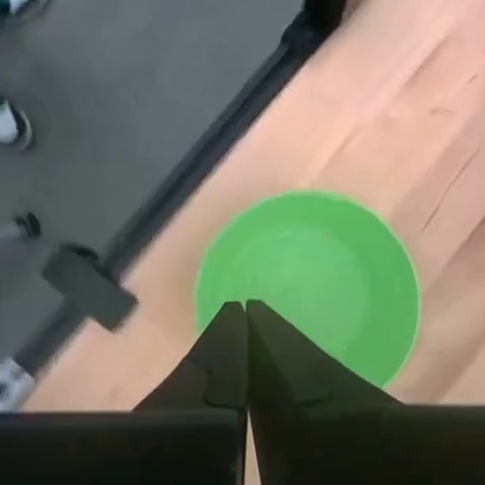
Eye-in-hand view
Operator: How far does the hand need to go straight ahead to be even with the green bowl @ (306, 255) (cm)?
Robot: 16.1
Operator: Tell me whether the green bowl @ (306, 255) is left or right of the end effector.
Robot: right
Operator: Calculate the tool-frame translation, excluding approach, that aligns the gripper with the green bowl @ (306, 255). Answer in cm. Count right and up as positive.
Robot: (5.6, -4.8)
